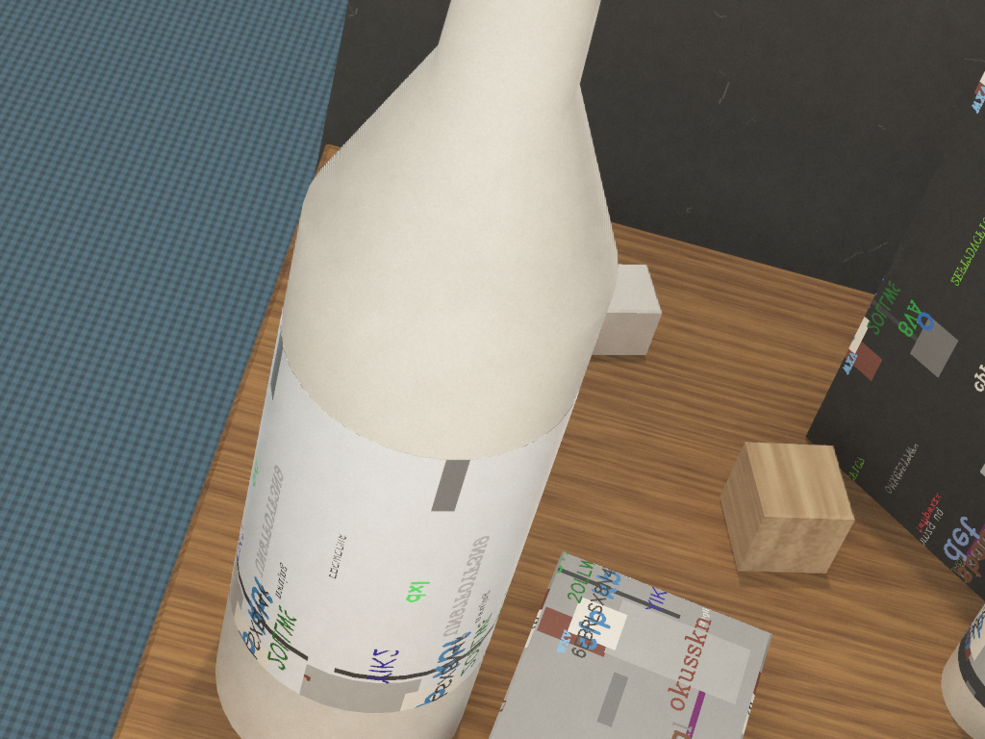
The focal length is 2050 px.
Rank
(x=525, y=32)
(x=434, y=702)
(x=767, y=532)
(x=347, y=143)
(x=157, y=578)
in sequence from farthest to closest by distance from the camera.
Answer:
1. (x=157, y=578)
2. (x=767, y=532)
3. (x=434, y=702)
4. (x=347, y=143)
5. (x=525, y=32)

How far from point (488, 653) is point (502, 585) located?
90 millimetres

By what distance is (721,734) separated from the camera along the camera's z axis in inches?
23.74

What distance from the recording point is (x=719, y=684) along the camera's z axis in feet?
2.018

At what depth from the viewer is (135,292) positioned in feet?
5.461

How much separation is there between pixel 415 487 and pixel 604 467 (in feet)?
0.694

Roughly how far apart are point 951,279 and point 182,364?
105.5 centimetres

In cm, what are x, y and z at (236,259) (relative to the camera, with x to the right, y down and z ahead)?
(-21.4, -9.2, 171.3)

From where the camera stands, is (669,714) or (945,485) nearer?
(669,714)

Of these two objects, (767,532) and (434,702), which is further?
(767,532)

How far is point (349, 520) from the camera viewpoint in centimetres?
50.4

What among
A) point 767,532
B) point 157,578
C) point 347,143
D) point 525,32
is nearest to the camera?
point 525,32

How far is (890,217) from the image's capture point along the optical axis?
33.66 inches

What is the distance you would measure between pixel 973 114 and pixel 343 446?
0.236 m

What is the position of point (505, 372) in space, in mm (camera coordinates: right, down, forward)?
(3, 1, 464)

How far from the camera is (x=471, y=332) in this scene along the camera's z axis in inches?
17.90

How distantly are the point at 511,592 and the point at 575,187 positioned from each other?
0.228m

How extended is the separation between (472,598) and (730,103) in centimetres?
35.1

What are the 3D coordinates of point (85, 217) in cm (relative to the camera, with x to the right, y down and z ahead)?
(-33.9, -12.6, 170.9)

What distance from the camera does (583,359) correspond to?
484 millimetres

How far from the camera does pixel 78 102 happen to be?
1802mm

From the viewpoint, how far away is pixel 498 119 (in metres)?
0.435
